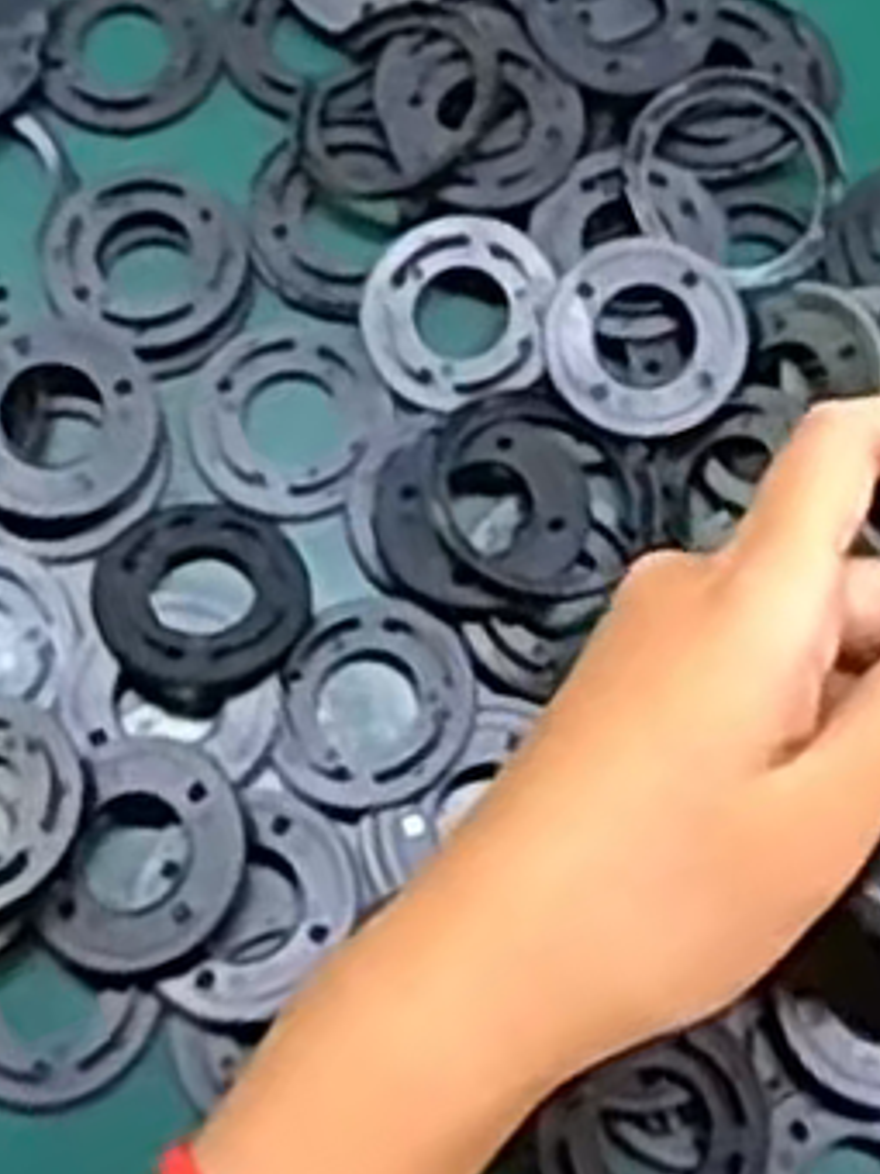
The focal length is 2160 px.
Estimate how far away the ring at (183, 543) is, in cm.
45.2
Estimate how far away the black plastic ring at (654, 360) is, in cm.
46.7
